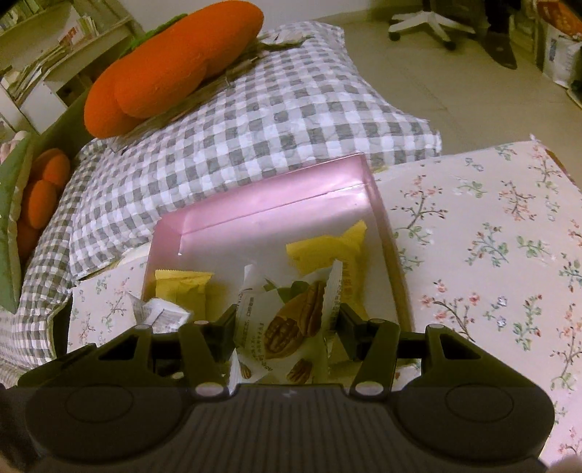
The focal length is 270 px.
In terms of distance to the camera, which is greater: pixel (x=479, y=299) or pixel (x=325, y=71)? Pixel (x=325, y=71)
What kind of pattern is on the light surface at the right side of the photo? It has a floral pattern of small pink and reddish flowers with green leaves on white.
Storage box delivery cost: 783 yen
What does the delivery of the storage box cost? It costs 783 yen.
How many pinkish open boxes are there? There is one.
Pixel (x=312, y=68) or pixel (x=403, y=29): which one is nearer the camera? Pixel (x=312, y=68)
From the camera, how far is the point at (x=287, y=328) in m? About 0.113 m
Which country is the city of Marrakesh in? Marrakesh is in Morocco.
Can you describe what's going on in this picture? A black gripper is holding a clear packet with brown contents over a shallow pinkish box that has yellow packets in it, with checked fabric and orange cushion-like objects nearby.
